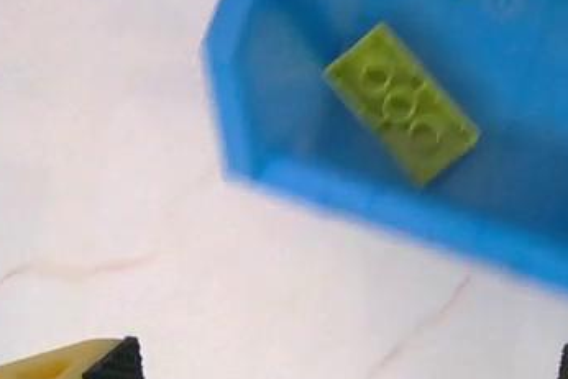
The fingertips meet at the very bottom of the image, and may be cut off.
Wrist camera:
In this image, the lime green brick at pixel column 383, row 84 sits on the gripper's right.
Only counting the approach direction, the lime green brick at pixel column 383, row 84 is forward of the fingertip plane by 18.6 centimeters.
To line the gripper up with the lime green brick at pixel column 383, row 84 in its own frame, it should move 1.4 centimeters to the right and 2.8 centimeters down.
